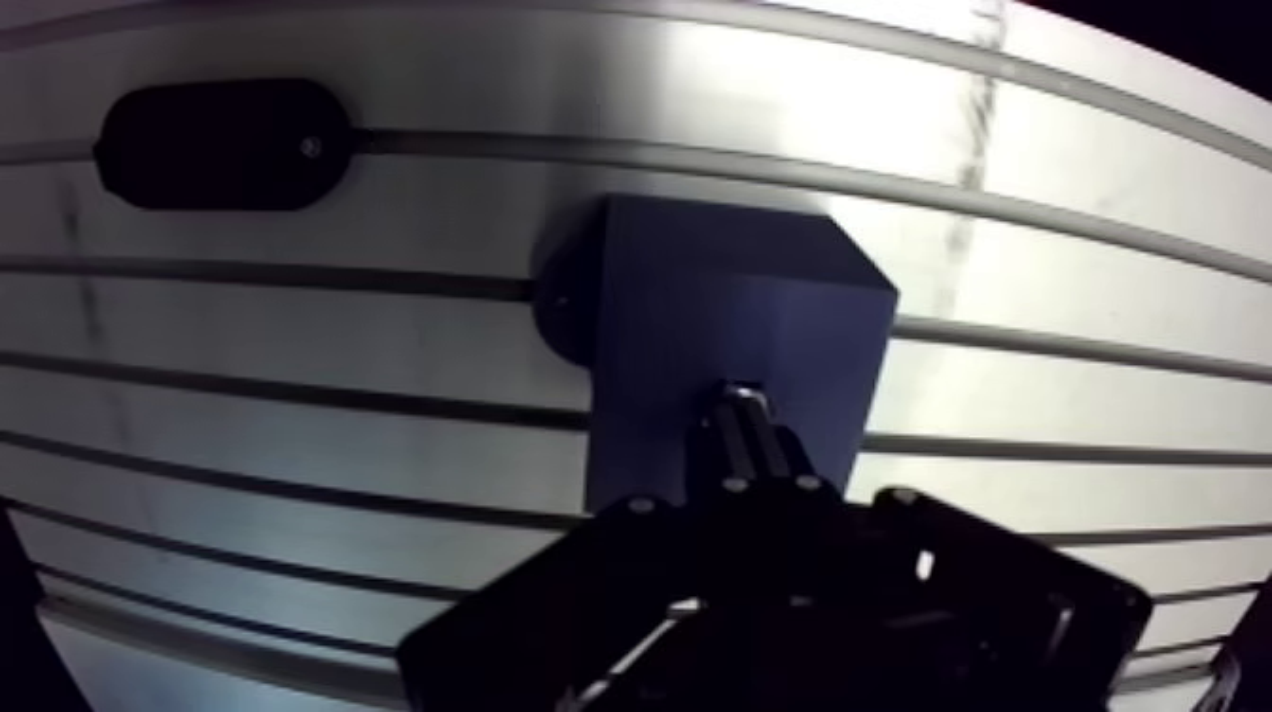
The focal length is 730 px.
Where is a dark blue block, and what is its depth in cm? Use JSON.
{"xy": [744, 298], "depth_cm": 17.1}
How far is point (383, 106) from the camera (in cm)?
21.9
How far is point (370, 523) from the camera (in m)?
0.30
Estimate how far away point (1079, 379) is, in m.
0.26
